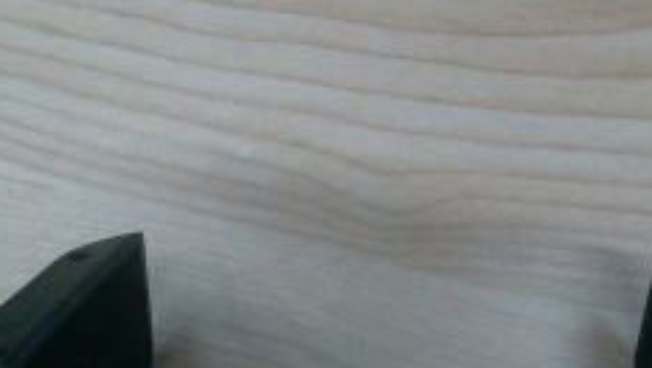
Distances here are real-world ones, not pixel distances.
Could you work out the distance between point column 184, row 271 and point column 1, row 91? Reply in plain English.
The vector from point column 184, row 271 to point column 1, row 91 has a length of 6.3 cm.
What's the camera depth reading for point column 60, row 366? Reply in plain English.
The range from the camera to point column 60, row 366 is 6.4 cm.
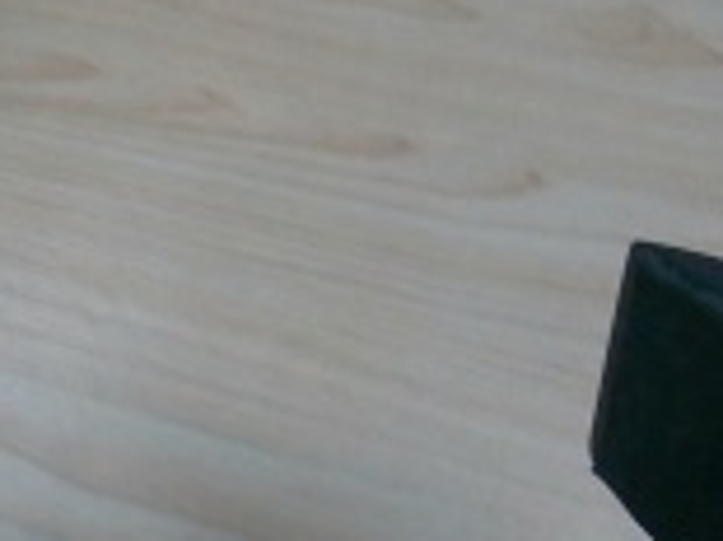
Could you work out the distance between point column 207, row 282 and point column 468, row 501? Reply in plain English.
The vector from point column 207, row 282 to point column 468, row 501 has a length of 7.3 cm.
What's the camera depth reading for point column 431, row 109? Reply in plain English.
The range from the camera to point column 431, row 109 is 28.1 cm.
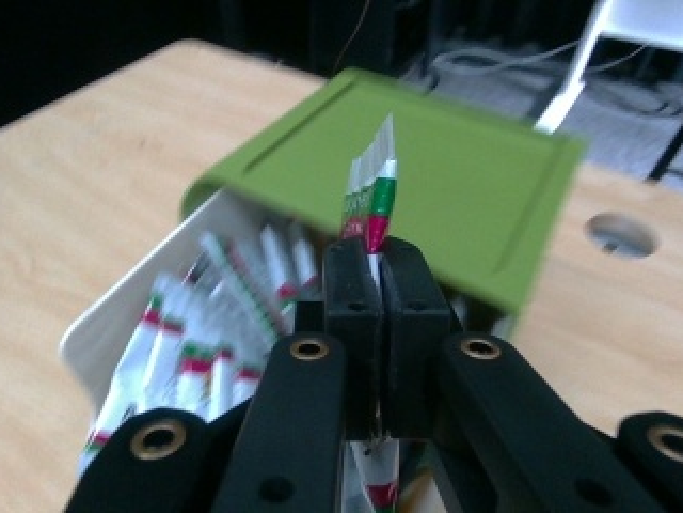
Could you work out the distance between point column 152, row 191 and point column 18, row 370? Reply in plain English.
The vector from point column 152, row 191 to point column 18, row 370 has a length of 17.8 cm.
What's the camera depth reading for point column 609, row 212? Reply in plain English.
The range from the camera to point column 609, row 212 is 38.9 cm.
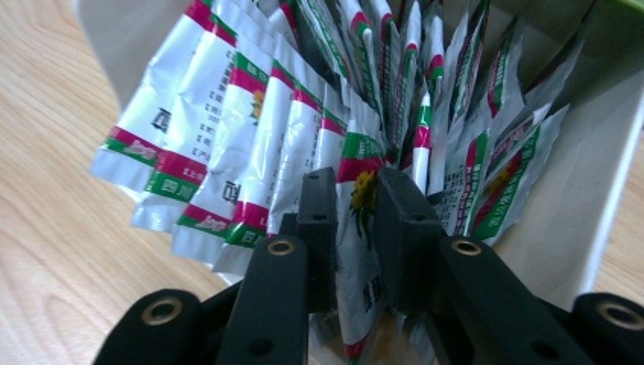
Could you work out the distance between point column 401, row 92 and point column 281, row 32? Reply in plain English.
The vector from point column 401, row 92 to point column 281, row 32 has a length of 5.5 cm.
What's the camera depth reading for point column 281, row 32? Reply in plain English.
The range from the camera to point column 281, row 32 is 13.4 cm.
